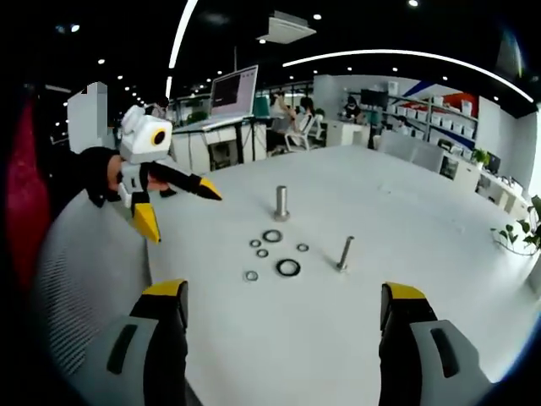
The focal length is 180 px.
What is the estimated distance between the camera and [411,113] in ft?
10.126

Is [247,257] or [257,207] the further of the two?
[257,207]

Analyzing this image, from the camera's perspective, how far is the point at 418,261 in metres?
0.227

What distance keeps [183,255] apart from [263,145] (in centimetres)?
213.6

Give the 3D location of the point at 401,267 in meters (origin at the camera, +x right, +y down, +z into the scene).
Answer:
(0.199, 0.097, 0.222)

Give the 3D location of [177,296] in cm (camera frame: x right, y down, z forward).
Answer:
(-5.4, 4.9, 7.9)

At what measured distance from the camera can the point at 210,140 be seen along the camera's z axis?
1.402m

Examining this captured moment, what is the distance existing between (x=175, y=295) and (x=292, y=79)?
5.419 metres

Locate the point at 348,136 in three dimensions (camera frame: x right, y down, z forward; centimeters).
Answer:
(135.2, -131.2, 299.5)

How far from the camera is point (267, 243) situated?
28.9 centimetres

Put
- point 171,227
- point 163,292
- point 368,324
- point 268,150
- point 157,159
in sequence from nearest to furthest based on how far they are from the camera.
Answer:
point 163,292
point 368,324
point 157,159
point 171,227
point 268,150

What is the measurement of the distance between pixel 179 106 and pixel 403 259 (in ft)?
16.405

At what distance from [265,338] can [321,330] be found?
6.2 cm

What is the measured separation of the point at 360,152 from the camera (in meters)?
0.900

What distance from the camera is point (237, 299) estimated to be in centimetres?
19.7

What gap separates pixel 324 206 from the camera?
387 mm

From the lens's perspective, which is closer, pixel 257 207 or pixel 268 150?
pixel 257 207

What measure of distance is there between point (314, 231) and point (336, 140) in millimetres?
3093

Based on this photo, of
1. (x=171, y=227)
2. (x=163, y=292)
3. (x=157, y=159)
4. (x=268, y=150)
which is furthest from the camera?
(x=268, y=150)

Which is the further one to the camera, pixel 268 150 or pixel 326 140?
pixel 326 140

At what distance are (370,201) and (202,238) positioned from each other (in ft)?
1.283

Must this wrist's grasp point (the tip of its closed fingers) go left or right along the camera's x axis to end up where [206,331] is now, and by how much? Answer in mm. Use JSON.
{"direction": "left", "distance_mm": 83}

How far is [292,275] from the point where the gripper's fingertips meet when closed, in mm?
112

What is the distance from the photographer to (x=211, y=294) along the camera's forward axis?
0.659 feet

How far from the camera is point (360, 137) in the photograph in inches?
125.26

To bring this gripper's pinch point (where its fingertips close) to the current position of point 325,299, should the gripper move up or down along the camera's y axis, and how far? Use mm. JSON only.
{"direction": "down", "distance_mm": 52}

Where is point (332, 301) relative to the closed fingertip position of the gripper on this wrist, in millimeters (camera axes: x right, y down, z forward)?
(65, 54, 65)
